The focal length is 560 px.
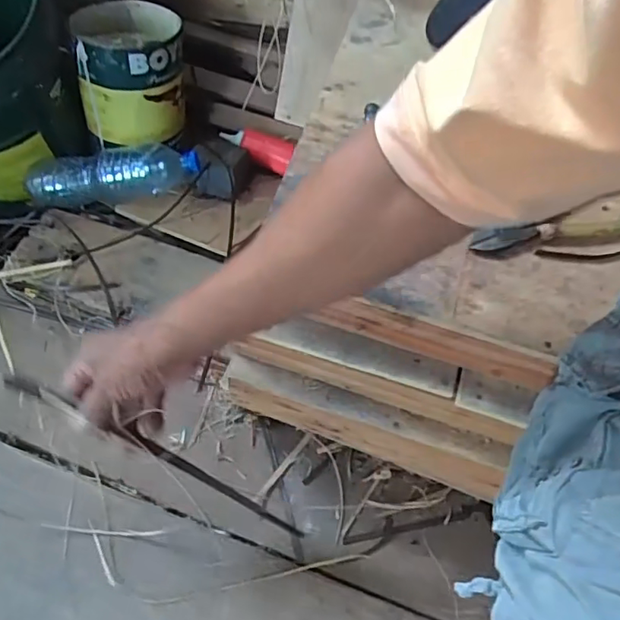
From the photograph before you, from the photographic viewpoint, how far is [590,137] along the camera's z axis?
8.27 inches

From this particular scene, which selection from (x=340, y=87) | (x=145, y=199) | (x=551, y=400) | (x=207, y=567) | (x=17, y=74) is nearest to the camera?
(x=551, y=400)

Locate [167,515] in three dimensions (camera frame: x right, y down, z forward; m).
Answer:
(-0.167, 0.241, 0.640)

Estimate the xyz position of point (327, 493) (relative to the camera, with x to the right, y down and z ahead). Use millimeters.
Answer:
(22, 226, 682)

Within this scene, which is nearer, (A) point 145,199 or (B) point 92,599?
(B) point 92,599

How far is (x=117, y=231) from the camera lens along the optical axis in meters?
0.836

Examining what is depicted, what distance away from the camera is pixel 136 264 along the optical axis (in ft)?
2.681

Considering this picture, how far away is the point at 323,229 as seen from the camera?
1.048 ft

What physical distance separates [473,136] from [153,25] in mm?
825

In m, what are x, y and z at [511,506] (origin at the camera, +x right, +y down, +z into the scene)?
(0.144, 0.140, 0.403)

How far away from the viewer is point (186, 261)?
828 millimetres

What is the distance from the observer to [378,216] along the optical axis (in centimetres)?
31.1

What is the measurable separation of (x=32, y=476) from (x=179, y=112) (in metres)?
0.592

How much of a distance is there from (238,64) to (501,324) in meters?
0.785

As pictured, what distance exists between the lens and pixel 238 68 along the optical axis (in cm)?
102.1

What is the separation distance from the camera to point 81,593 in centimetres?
58.0

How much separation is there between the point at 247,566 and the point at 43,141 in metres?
0.685

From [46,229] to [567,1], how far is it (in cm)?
78.4

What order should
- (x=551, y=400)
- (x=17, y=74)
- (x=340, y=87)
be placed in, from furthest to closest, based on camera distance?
(x=17, y=74), (x=340, y=87), (x=551, y=400)

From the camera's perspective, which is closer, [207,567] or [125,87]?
[207,567]

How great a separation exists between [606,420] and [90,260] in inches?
26.95

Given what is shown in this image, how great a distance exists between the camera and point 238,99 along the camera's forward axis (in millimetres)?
1025

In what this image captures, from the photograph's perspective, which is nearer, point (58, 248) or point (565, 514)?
point (565, 514)
